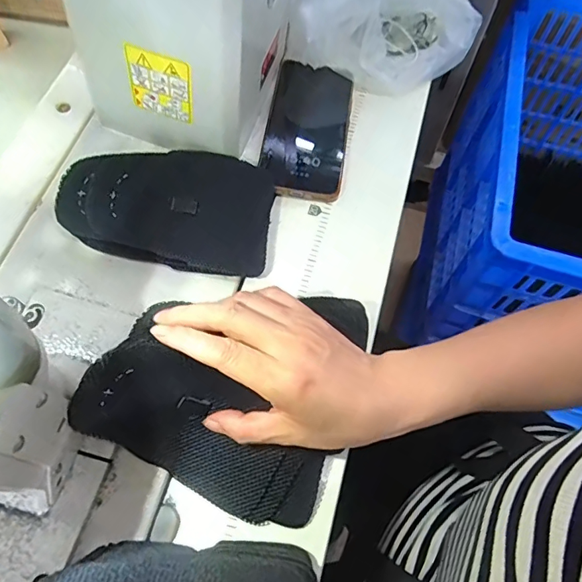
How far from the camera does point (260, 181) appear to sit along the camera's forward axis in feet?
1.341

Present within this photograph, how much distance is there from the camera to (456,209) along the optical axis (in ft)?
2.315

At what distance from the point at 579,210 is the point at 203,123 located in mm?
871

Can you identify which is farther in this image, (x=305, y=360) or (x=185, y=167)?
(x=185, y=167)

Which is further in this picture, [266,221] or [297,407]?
[266,221]

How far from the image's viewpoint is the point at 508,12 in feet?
2.618

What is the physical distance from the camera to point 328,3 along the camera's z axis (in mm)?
442

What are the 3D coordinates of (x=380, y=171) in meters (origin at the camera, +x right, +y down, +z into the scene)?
(0.085, -0.113, 0.444)

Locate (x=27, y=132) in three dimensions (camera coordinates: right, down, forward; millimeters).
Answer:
(-236, -142, 421)

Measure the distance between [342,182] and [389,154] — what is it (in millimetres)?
63

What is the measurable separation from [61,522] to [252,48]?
16.48 inches

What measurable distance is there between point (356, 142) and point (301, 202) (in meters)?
0.089

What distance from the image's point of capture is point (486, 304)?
57.6cm

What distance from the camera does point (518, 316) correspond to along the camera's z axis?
13.98 inches

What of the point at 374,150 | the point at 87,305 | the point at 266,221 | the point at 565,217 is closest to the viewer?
the point at 87,305

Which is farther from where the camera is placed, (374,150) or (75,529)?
(374,150)

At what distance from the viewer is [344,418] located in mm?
278

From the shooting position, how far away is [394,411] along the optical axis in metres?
0.288

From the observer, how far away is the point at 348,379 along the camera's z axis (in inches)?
10.98

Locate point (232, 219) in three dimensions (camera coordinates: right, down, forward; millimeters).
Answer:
(-48, -58, 385)

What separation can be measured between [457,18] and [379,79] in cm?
9.6

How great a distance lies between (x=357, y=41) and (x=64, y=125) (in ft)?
0.969

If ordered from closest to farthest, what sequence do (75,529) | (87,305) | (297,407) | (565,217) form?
(297,407) < (75,529) < (87,305) < (565,217)
